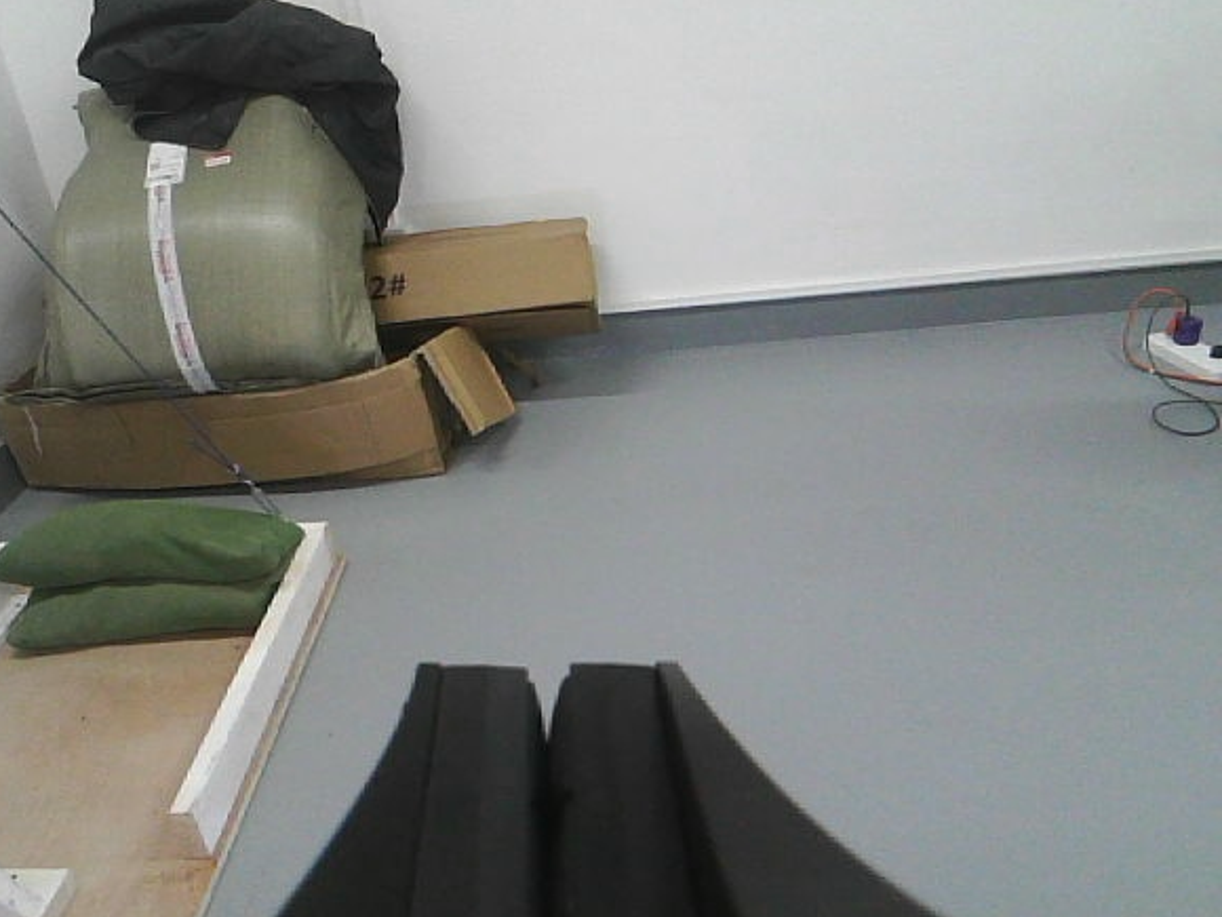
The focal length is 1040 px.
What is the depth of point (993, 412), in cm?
206.7
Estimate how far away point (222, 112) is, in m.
2.029
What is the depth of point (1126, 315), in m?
2.382
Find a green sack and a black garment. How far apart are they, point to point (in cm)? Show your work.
Green sack: at (110, 540), depth ≈ 162.9 cm
Black garment: at (184, 55), depth ≈ 197.4 cm
Difference in the image plane ≈ 88.5 cm
Depth difference = 197.4 − 162.9 = 34.5 cm
Distance = √(difference in the image plane² + depth difference²) = √(88.5² + 34.5²) = 95.0 cm
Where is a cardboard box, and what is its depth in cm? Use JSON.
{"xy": [376, 424], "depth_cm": 200.7}
